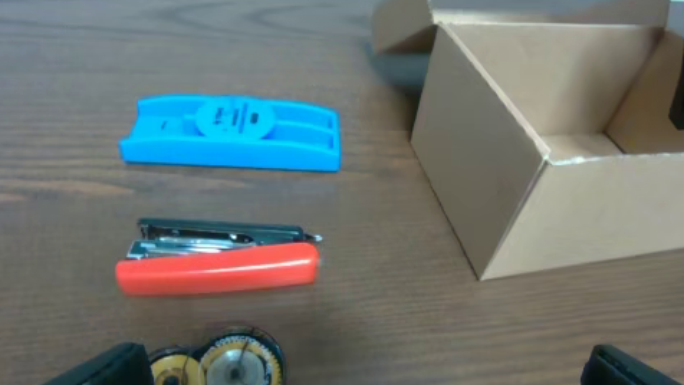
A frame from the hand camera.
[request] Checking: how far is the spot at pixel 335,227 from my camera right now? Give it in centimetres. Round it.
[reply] The depth is 30 centimetres.
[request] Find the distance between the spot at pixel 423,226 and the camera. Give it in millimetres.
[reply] Estimated at 304 millimetres.
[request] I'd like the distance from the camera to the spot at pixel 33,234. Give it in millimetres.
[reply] The spot at pixel 33,234 sits about 269 millimetres away.
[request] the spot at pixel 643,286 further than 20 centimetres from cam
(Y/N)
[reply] Y
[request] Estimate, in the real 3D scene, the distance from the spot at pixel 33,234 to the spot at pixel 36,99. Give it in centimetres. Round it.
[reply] About 14 centimetres apart.
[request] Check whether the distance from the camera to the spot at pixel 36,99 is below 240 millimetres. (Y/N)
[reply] N
